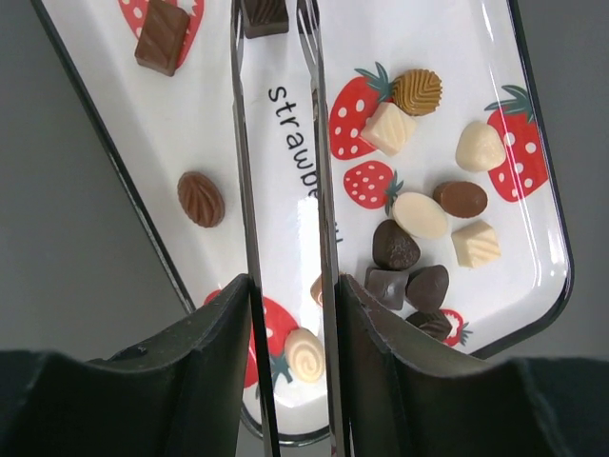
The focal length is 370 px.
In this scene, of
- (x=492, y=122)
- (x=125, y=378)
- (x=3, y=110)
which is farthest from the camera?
(x=492, y=122)

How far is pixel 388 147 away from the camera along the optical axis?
236 mm

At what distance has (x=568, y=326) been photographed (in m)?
0.304

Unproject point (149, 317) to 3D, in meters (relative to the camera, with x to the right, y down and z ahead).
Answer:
(-0.099, 0.055, 0.238)

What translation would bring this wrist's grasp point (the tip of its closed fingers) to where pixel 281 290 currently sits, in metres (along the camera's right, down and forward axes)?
(-0.012, 0.019, 0.101)

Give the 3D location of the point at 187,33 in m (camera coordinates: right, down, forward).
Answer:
(-0.067, -0.114, 0.213)

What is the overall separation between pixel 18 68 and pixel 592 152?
1.261ft

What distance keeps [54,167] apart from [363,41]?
199 millimetres

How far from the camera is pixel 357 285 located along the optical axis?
0.132m

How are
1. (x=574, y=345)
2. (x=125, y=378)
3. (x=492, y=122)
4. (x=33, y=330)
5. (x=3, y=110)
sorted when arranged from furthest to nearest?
(x=574, y=345)
(x=492, y=122)
(x=33, y=330)
(x=3, y=110)
(x=125, y=378)

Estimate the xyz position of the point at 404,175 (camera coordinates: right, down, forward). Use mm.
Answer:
(68, -38, 252)

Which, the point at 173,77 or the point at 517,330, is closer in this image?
the point at 173,77

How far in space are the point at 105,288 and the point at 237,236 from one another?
0.287ft

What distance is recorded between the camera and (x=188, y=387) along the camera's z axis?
0.062m

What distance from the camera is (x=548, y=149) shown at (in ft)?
0.849

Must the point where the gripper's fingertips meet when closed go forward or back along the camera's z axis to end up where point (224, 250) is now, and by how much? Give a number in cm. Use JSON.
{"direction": "forward", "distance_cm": 8.9}

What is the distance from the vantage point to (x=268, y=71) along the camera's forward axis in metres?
0.224

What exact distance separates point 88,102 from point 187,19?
0.073m

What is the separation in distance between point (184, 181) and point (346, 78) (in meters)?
0.119

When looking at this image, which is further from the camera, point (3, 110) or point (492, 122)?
point (492, 122)

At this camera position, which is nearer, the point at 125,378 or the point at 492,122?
the point at 125,378

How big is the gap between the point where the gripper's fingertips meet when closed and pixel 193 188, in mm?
106

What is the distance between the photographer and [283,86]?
227 mm

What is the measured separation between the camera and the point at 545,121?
267 mm

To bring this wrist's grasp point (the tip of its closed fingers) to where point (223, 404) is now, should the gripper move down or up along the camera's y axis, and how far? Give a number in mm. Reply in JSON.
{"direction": "down", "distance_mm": 21}

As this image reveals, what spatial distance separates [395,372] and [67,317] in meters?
0.234

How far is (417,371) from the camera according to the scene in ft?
0.174
